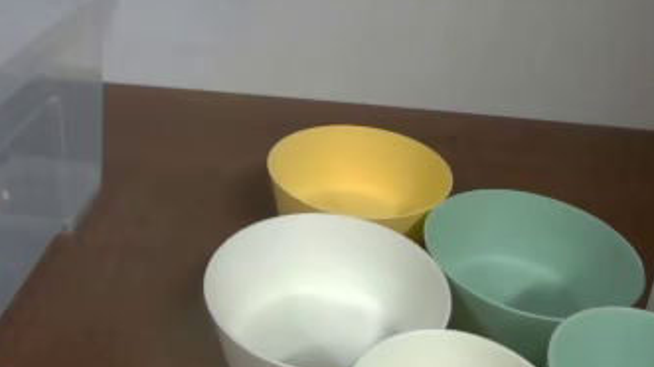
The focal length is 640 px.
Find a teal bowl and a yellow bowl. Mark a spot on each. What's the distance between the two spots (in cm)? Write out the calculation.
Teal bowl: at (538, 263), depth ≈ 40.6 cm
Yellow bowl: at (358, 172), depth ≈ 47.2 cm
Difference across the image ≈ 12.5 cm
Depth difference = 47.2 - 40.6 = 6.6 cm
Distance = √(difference across the image² + depth difference²) = √(12.5² + 6.6²) = 14.1 cm
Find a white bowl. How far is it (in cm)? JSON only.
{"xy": [323, 283], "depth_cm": 36.5}
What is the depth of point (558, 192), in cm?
50.1
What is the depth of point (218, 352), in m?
0.327
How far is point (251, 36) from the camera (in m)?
0.593
